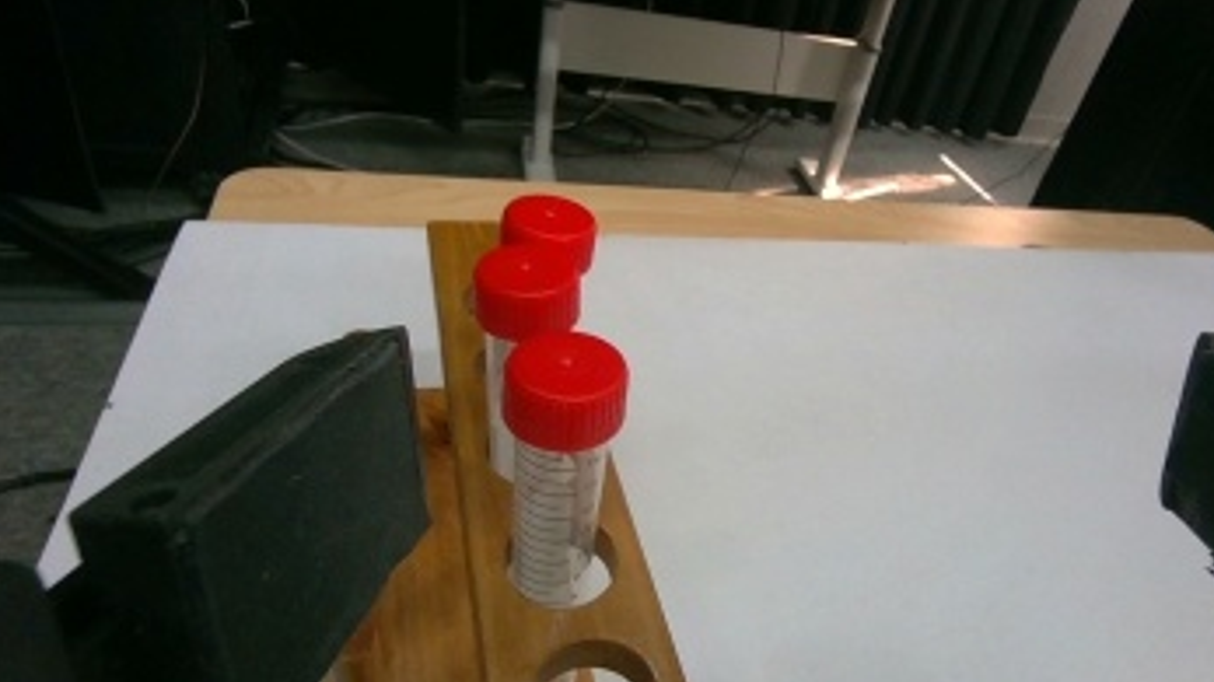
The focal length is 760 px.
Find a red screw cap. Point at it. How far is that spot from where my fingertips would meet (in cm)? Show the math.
Where the fingertips would meet: at (785, 380), depth: about 11.4 cm
Red screw cap: at (526, 285), depth: about 14.6 cm
Forward = object depth - fingertip depth = 14.6 - 11.4 = 3.2 cm
Right of the fingertips: about -4.7 cm
Down from the fingertips: about -1.6 cm
Straight-line distance = sqrt(forward^2 + right^2 + down^2) = sqrt(3.2^2 + (-4.7)^2 + (-1.6)^2) = 5.9 cm
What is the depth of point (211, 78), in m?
1.217
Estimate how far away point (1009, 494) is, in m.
0.327
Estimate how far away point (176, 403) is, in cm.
26.8
